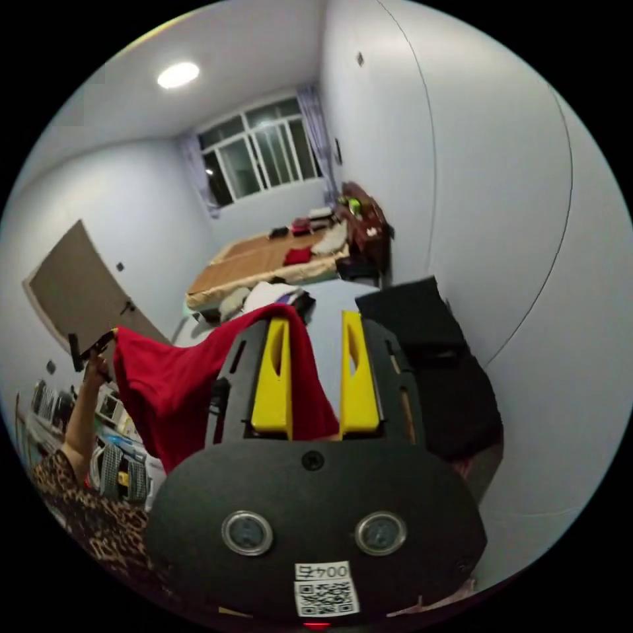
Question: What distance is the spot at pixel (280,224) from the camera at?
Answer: 2.944 m, roughly.

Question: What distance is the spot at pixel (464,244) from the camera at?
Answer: 0.420 m, roughly.

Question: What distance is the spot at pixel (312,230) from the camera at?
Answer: 1.980 m, roughly.

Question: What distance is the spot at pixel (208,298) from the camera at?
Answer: 1.574 m, roughly.

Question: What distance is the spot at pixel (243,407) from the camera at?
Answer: 0.063 m, roughly.

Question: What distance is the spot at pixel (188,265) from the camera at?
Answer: 2.372 m, roughly.

